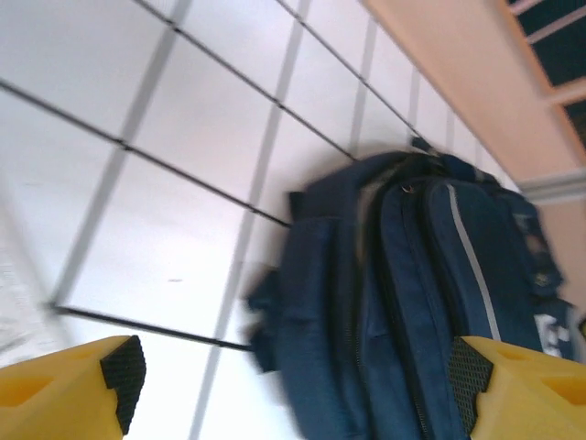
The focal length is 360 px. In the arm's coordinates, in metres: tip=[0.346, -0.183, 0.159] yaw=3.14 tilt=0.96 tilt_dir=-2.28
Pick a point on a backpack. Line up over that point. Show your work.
Backpack: pixel (412, 254)
Going straight down, the gripper lands at: (113, 323)
Offset right in the picture: about 0.189 m
Offset up in the picture: about 0.047 m
Picture right, in the arm's axes = (cos(yaw), sin(yaw)) = (cos(3.14), sin(3.14)) = (-1.000, 0.002)
Picture up, in the arm's axes = (-sin(yaw), cos(yaw)) = (-0.002, -1.000)
Move = offset right * picture right + offset up * picture up = 0.189 * (-1.000, 0.002) + 0.047 * (-0.002, -1.000) = (-0.189, -0.047) m
Target = tip + move = (0.346, -0.183) + (-0.189, -0.047) = (0.157, -0.230) m
Distance to move = sqrt((-0.189)^2 + (-0.047)^2) = 0.195 m
Lined up before the move (within 0.02 m)? 0.195 >= 0.02, so no
